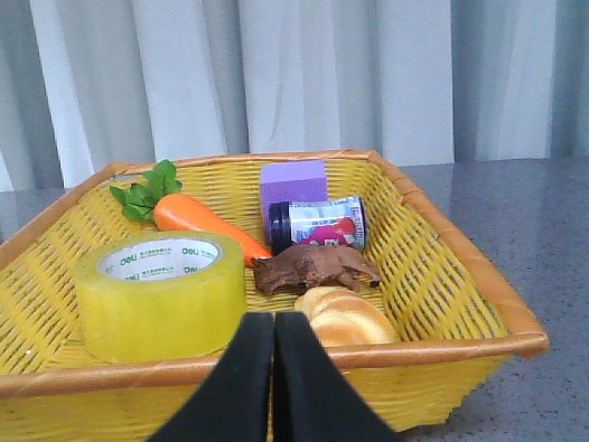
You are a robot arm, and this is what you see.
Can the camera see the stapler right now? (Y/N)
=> N
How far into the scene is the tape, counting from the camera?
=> ~310 millimetres
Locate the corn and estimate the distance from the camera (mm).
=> Not found
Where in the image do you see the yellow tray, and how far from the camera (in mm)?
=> [456, 270], 310 millimetres
